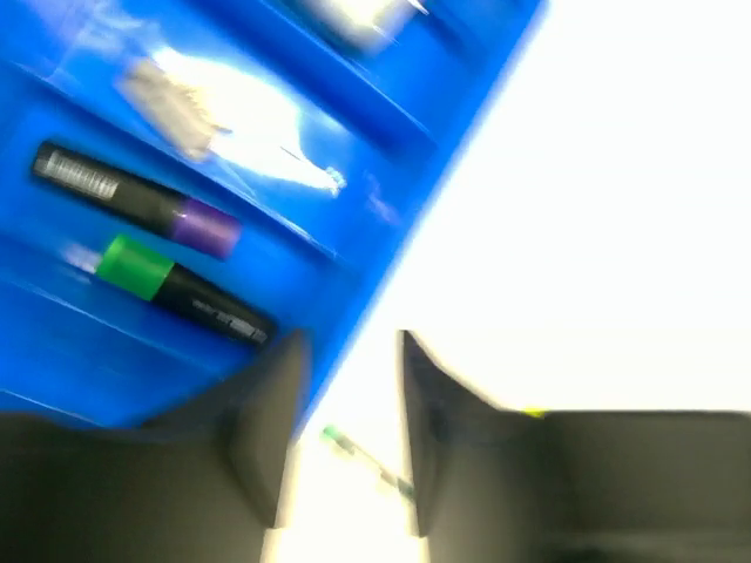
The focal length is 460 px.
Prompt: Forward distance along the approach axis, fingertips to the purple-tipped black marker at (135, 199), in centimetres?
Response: 10.8 cm.

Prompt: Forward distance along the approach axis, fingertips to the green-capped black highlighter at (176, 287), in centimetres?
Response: 8.1 cm.

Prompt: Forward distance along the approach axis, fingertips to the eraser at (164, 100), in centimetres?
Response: 13.8 cm.

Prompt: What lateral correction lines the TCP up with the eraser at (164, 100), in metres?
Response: Left by 0.098 m.

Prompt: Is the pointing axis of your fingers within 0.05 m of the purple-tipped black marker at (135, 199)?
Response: No.

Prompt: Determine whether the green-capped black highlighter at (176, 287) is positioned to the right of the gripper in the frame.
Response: No.

